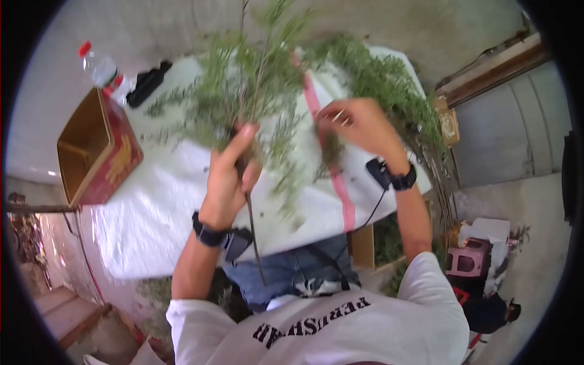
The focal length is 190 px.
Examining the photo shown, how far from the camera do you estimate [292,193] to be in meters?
0.360

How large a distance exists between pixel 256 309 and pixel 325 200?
0.431m

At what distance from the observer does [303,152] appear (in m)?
0.380

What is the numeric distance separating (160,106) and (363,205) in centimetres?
50.3

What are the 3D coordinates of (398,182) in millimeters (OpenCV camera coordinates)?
(175, 6, 271)

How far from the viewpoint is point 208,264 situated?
10.57 inches

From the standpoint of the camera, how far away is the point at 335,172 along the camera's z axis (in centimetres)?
39.5

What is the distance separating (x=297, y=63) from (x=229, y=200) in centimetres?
34.3

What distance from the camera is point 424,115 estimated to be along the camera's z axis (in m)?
0.431

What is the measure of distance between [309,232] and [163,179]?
0.319 m

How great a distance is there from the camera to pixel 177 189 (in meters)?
0.321

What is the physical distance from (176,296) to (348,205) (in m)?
0.403

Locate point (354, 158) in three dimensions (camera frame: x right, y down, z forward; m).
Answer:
(0.124, -0.040, 0.352)

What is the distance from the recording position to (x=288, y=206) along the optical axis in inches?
14.11

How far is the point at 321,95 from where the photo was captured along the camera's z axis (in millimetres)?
395

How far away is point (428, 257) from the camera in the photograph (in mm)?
265

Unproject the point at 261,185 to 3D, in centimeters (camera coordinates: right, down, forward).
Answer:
(-5.7, 1.3, 35.2)

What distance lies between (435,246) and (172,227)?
1.758 meters
